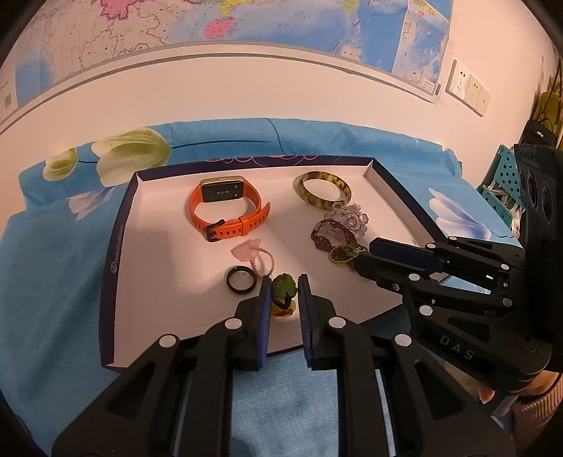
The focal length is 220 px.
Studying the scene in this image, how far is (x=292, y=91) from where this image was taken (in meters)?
0.265

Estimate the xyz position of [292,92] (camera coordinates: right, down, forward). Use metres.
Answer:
(0.013, -0.191, 0.266)

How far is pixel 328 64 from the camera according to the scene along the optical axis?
0.798ft

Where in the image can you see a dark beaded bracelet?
(330, 240)

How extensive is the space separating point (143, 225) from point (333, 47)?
0.327 m

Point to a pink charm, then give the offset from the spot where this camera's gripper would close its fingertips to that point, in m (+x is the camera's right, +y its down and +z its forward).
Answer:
[248,251], offset (-0.028, -0.015, 0.038)

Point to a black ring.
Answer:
(239,279)

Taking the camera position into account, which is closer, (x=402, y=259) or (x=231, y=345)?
(x=231, y=345)

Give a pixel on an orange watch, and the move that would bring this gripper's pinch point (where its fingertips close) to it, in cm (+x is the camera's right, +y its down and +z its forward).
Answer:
(225, 207), offset (-5.6, -5.3, 7.3)

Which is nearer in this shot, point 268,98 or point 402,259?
point 402,259

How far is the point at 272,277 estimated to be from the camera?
0.530 feet

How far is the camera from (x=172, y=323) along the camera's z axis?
0.123m

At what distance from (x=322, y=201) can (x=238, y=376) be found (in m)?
0.176

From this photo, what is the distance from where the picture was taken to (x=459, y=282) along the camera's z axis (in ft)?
0.592

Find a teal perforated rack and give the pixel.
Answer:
(506, 182)

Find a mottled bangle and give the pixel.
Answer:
(323,190)

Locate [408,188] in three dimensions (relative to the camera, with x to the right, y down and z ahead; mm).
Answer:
(193, -59, 292)

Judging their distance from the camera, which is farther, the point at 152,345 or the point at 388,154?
the point at 388,154

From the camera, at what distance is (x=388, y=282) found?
0.121 metres

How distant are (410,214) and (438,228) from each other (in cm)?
4.2

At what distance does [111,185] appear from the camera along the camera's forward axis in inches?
9.18

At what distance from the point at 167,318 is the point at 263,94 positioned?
0.929 feet

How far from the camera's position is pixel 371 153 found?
1.137 ft
